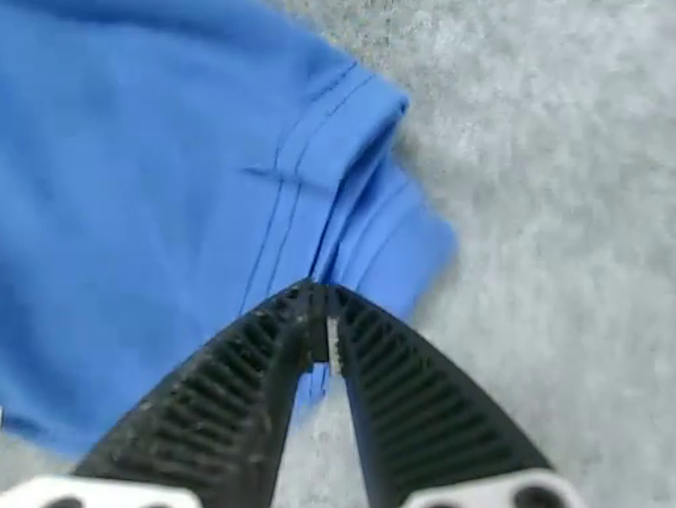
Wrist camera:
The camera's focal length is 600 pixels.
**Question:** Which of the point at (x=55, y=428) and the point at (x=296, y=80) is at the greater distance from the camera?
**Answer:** The point at (x=55, y=428).

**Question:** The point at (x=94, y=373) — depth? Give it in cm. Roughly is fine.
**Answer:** 20 centimetres.

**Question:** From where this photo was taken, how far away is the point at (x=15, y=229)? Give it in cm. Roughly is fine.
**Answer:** 19 centimetres.

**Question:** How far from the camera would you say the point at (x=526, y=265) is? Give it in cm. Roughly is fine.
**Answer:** 20 centimetres.

